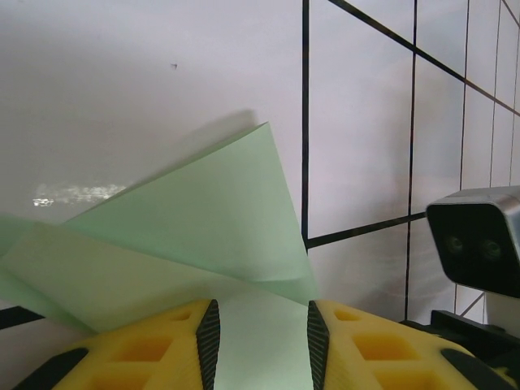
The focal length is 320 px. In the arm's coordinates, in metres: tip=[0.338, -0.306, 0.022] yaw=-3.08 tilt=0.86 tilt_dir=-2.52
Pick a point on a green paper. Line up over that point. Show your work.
Green paper: at (217, 214)
Spot straight below the gripper: (232, 301)
Error right in the image: about -0.006 m
Error up in the image: about 0.028 m
Image right, in the arm's axes = (cos(yaw), sin(yaw)) = (cos(-3.08), sin(-3.08)) = (-0.998, -0.062)
Image up, in the arm's axes = (-sin(yaw), cos(yaw)) = (0.062, -0.998)
Move = error right * image right + error up * image up = -0.006 * (-0.998, -0.062) + 0.028 * (0.062, -0.998) = (0.008, -0.028) m
Goal = tip + move = (0.338, -0.306) + (0.008, -0.028) = (0.346, -0.334) m
Length of the move = sqrt(0.008^2 + (-0.028)^2) = 0.029 m
Lined up before moving (within 0.02 m)? 0.029 >= 0.02, so no
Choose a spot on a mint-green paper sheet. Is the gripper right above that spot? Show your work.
Mint-green paper sheet: at (110, 286)
Spot straight below the gripper: (232, 301)
Error right in the image: about -0.037 m
Error up in the image: about 0.013 m
Image right, in the arm's axes = (cos(yaw), sin(yaw)) = (cos(-3.08), sin(-3.08)) = (-0.998, -0.062)
Image up, in the arm's axes = (-sin(yaw), cos(yaw)) = (0.062, -0.998)
Move = error right * image right + error up * image up = -0.037 * (-0.998, -0.062) + 0.013 * (0.062, -0.998) = (0.038, -0.011) m
Goal = tip + move = (0.338, -0.306) + (0.038, -0.011) = (0.376, -0.317) m
Length of the move = sqrt(0.038^2 + (-0.011)^2) = 0.040 m
Lined up (within 0.02 m)? 0.040 >= 0.02, so no
